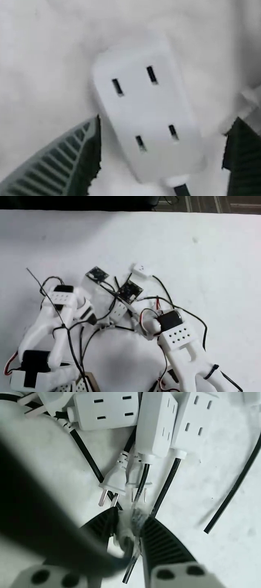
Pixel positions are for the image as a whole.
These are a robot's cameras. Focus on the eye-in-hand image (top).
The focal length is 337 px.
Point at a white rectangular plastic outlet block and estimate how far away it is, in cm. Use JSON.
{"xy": [147, 108], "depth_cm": 11.7}
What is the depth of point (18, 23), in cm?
11.8
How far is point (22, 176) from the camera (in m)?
0.10
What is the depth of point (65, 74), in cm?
12.3
